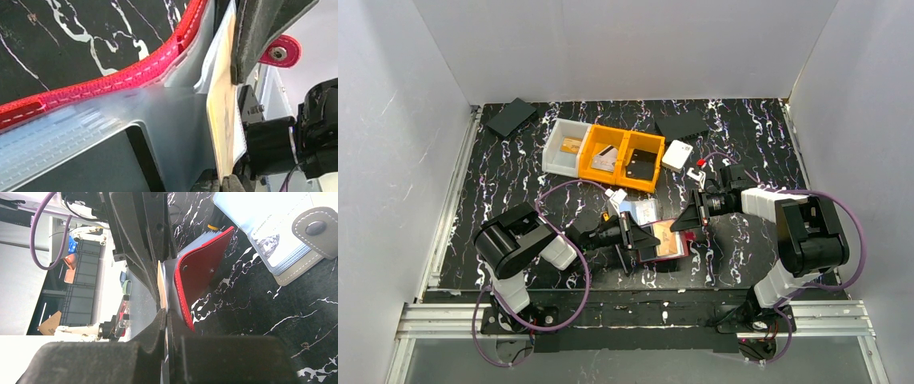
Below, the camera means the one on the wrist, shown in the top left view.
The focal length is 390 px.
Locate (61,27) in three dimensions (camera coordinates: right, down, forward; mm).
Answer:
(-59, -37, 233)

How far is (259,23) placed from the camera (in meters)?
0.154

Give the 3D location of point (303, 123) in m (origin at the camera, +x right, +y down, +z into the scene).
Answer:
(0.141, 0.028, 0.393)

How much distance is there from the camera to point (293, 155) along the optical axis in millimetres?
393

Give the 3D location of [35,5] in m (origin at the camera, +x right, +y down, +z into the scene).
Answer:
(-0.068, -0.046, 0.220)

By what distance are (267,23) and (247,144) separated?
0.889 ft

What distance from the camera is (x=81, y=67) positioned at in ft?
0.788

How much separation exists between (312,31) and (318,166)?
338mm

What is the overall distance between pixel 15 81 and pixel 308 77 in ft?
1.954

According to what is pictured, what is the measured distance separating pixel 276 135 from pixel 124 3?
212mm

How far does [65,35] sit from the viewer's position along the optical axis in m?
0.235

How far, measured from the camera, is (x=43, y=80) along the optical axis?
21.2 centimetres

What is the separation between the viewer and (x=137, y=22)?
0.307 m

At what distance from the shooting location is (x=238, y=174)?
0.409m

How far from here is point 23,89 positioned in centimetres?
19.9

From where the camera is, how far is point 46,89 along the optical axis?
0.213 m
